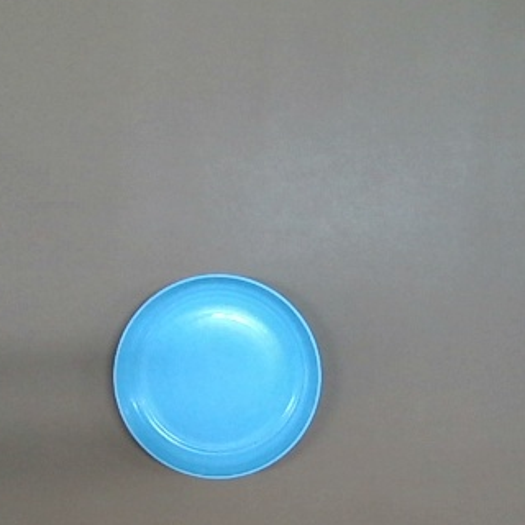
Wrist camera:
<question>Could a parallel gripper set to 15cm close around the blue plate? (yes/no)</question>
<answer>no</answer>
